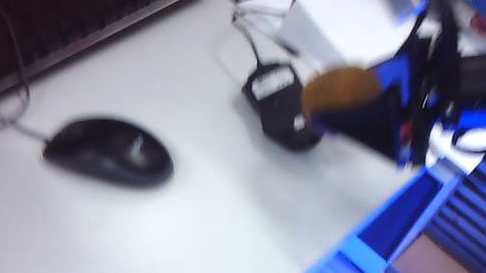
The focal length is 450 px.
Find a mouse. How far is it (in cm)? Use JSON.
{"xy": [111, 149], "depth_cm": 38.7}
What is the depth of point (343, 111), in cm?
35.0
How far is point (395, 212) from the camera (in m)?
1.071
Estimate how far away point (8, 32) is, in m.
0.439
